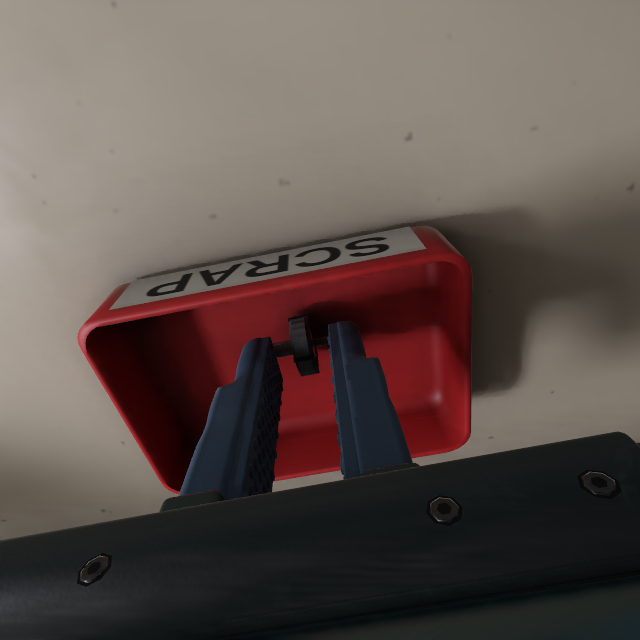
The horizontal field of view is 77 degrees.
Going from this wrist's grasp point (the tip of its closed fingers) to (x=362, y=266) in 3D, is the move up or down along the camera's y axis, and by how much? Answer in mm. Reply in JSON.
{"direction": "up", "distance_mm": 29}

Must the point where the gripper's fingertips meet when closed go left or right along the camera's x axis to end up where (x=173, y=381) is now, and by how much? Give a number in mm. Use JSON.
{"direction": "left", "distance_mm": 58}

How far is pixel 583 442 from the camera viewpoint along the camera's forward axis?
61 mm

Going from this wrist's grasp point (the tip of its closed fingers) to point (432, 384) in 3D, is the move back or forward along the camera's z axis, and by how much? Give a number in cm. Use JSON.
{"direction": "forward", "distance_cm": 3.3}

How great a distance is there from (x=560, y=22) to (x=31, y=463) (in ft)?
0.928

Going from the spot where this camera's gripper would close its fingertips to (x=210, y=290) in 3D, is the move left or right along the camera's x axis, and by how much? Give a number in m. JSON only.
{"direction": "left", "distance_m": 0.030}

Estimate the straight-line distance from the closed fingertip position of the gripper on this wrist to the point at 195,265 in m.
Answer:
0.053

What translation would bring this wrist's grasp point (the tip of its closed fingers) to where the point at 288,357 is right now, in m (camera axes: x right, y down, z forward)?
(-0.008, 0.004, 0.021)

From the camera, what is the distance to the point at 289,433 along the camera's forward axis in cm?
19.0

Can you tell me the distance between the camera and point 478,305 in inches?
6.67

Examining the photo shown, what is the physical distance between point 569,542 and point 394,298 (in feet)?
0.388

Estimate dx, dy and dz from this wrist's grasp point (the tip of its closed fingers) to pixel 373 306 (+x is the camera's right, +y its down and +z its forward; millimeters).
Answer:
(27, -18, 10)

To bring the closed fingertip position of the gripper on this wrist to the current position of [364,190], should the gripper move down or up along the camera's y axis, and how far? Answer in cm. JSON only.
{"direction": "up", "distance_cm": 5.8}

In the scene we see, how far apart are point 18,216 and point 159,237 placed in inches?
1.88

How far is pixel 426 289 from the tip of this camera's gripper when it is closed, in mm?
54

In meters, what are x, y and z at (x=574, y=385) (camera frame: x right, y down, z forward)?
(0.123, 0.032, 0.195)

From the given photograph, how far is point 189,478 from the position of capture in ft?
0.292

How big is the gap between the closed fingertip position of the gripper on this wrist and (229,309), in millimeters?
35

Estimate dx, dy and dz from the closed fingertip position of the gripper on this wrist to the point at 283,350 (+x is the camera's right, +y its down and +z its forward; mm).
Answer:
(-8, -1, 2)

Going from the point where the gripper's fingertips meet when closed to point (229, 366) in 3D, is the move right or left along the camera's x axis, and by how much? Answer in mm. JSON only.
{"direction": "left", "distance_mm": 33}
